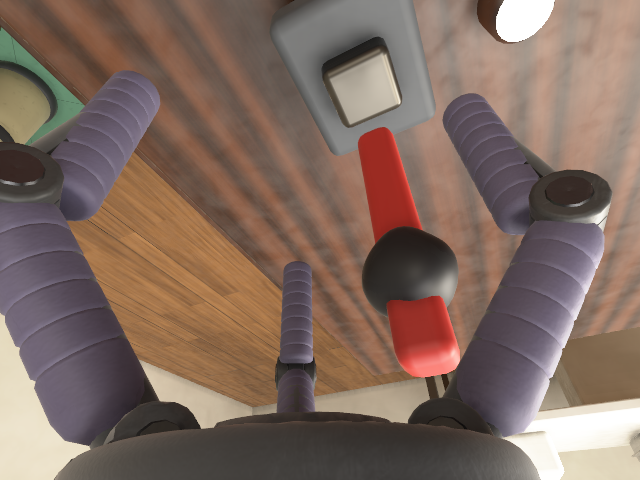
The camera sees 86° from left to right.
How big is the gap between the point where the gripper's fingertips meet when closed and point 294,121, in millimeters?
317

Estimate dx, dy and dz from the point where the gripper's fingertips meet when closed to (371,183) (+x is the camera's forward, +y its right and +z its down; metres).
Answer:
(0.081, 0.038, -0.010)

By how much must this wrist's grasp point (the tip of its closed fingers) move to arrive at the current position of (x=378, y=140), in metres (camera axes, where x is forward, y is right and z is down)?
(0.103, 0.046, -0.043)

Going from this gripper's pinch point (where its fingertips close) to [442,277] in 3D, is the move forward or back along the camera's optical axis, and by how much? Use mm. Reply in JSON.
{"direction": "forward", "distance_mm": 22}

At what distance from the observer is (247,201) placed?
0.518 m

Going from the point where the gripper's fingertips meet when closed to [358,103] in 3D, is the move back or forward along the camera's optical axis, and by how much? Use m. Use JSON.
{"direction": "forward", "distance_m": 0.180}

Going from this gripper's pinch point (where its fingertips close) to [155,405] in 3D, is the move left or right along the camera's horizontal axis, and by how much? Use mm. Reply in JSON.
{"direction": "left", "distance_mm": 19}

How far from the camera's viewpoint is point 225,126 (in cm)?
42.2

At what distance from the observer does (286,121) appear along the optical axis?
1.376 ft

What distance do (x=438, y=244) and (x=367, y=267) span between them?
0.035 meters

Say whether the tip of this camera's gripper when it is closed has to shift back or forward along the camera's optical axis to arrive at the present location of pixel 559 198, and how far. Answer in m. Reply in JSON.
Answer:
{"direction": "back", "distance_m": 0.059}

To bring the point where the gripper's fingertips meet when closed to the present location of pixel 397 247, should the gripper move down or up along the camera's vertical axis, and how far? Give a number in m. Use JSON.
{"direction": "down", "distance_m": 0.028}

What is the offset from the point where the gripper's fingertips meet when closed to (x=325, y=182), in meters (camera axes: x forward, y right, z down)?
(0.367, 0.015, -0.059)

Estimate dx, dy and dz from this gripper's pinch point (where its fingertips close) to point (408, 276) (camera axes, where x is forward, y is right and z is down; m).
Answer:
(0.021, 0.045, 0.040)

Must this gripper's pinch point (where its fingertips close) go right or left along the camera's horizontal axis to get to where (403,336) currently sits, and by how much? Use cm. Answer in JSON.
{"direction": "right", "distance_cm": 4.2}

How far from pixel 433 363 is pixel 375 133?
158mm

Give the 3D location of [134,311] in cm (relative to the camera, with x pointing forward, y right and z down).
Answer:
(229.1, -124.6, 48.0)

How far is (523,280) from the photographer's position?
6.4 centimetres

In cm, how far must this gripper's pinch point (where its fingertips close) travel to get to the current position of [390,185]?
8.7

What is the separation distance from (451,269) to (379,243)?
1.38 inches
